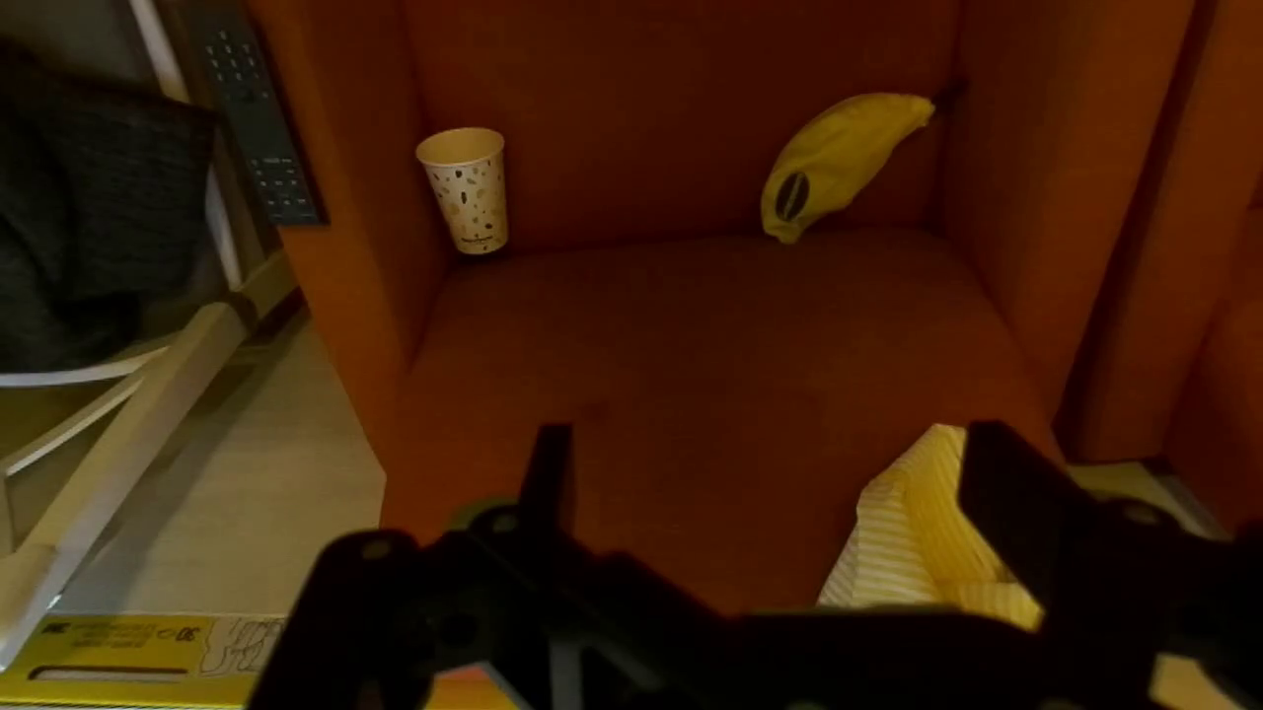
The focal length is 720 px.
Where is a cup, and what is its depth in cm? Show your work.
Position in the image: (474, 202)
Edge pixels: (459, 128), (465, 254)
Size in the image = sqrt((465 - 459)^2 + (254 - 128)^2) = 126 px
Real size ≈ 13.1 cm
Depth = focal length * real size / size in the image = 720 * 13.1 / 126 = 74.9 cm
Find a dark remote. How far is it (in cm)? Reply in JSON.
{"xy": [258, 118], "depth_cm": 55.1}
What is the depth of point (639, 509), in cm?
58.3
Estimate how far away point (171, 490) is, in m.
0.825
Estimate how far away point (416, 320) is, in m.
0.739
